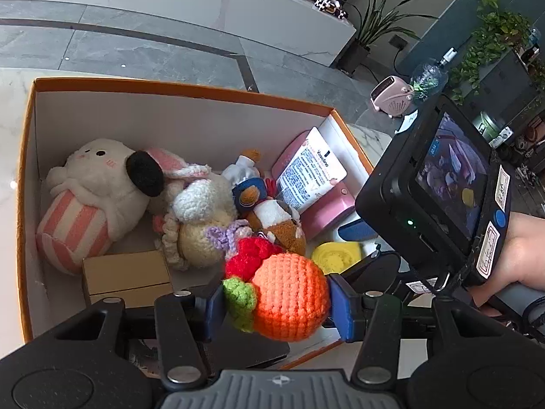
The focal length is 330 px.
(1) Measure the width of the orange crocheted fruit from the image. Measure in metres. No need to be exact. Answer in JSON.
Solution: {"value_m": 0.03}
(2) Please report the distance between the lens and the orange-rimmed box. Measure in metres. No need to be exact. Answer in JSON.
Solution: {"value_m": 0.22}
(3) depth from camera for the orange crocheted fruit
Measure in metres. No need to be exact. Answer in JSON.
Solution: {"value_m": 0.13}
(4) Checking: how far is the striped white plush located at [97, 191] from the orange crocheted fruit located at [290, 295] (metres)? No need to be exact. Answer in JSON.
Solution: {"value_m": 0.14}
